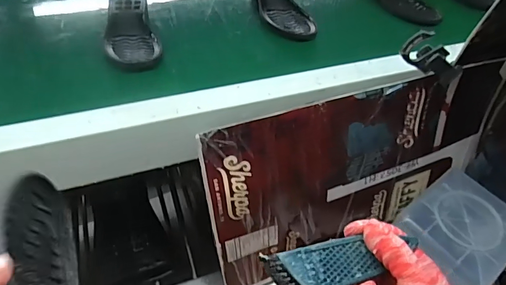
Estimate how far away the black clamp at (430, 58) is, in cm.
52.2
